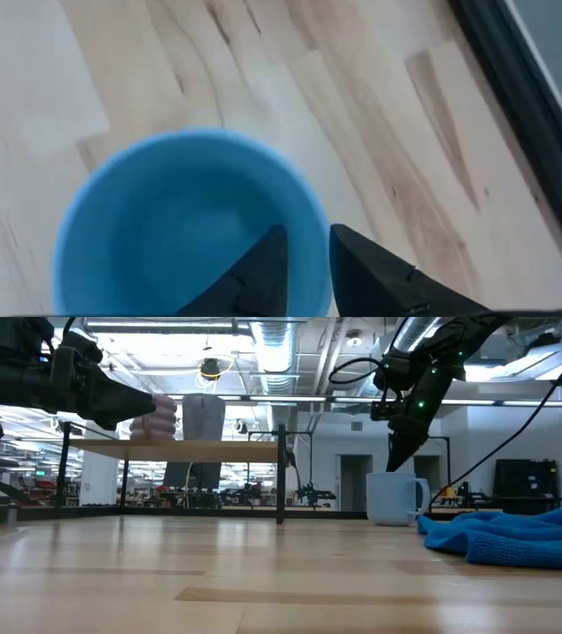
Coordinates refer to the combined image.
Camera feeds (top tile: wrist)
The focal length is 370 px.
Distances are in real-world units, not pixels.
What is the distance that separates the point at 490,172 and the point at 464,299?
19.8 cm

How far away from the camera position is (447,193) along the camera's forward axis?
0.746ft

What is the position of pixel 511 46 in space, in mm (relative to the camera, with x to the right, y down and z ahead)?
(143, -69, 233)

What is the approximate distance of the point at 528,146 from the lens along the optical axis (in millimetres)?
236

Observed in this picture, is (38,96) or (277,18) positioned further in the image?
(277,18)

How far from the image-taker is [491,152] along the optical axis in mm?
237

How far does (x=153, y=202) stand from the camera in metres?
0.165

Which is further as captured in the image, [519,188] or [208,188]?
[519,188]

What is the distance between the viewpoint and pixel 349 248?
0.086 m

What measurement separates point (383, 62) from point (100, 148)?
17.8 centimetres

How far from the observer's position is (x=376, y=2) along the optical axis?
0.244 meters

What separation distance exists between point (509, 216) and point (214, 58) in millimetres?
207

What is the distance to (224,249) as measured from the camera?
184 mm

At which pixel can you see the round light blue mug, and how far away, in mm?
(187, 241), 179 mm

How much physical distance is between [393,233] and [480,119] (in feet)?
0.311

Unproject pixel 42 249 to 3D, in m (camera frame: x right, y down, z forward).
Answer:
(-0.127, 0.049, 0.188)

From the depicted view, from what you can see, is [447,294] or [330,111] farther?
[330,111]

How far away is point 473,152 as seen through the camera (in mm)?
235
